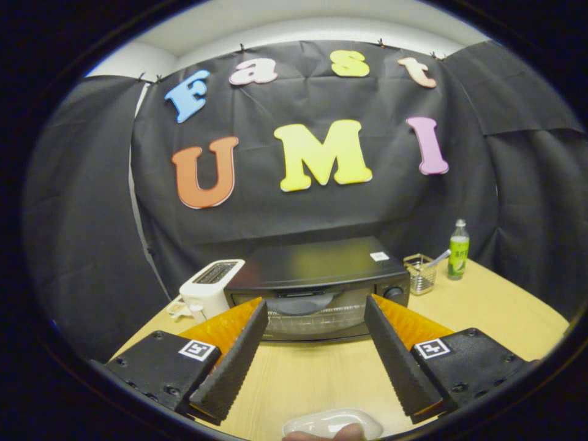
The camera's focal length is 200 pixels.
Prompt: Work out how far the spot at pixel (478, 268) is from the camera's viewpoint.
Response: 0.424m.

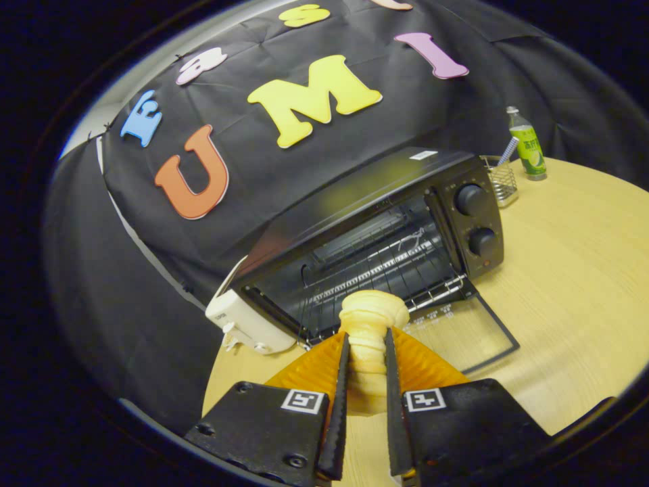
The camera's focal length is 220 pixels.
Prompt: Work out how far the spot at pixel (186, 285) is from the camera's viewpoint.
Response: 0.753m.

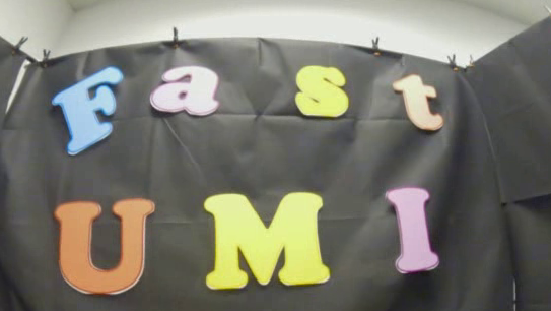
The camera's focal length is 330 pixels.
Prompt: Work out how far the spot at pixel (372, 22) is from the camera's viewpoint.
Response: 1.550m.

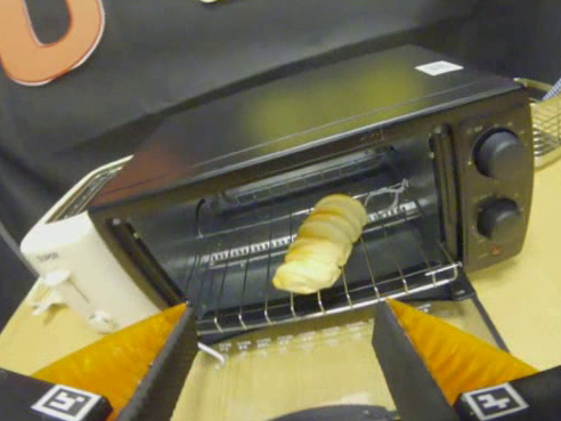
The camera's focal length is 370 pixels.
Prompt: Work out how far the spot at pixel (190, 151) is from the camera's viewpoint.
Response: 0.280m.

